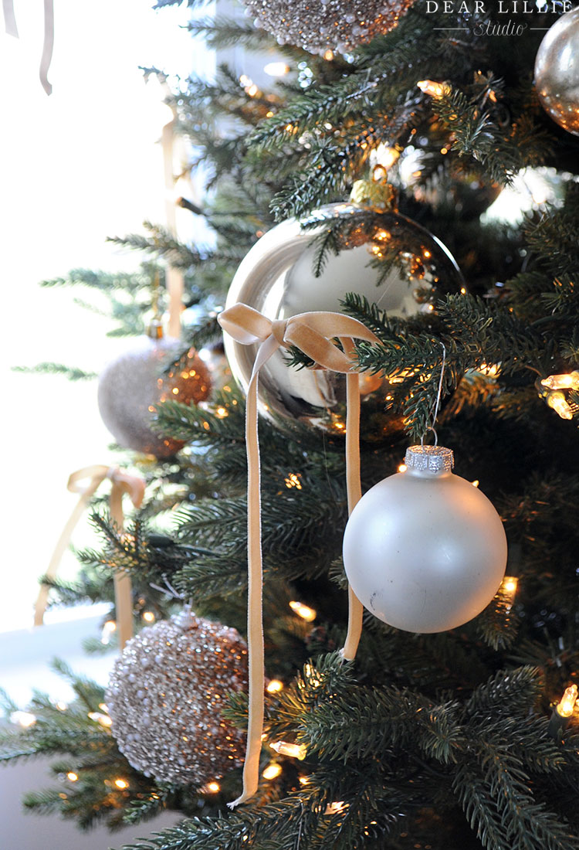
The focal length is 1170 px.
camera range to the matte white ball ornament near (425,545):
45.8 centimetres.
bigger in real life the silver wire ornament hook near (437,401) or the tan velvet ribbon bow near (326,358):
The tan velvet ribbon bow.
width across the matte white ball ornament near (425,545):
6.4 centimetres.
